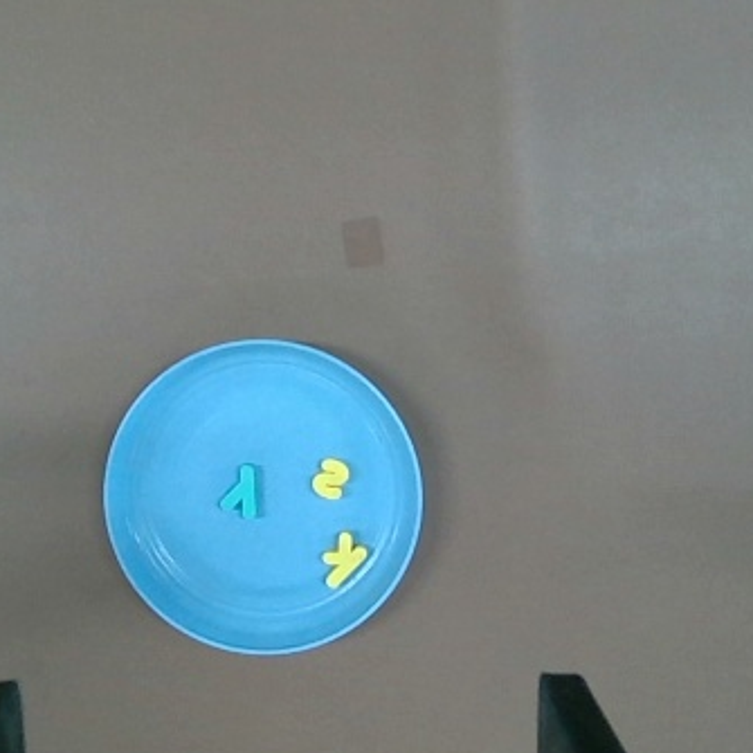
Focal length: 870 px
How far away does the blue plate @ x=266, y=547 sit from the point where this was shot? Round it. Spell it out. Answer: Twenty-two inches.
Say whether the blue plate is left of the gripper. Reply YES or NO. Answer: YES.
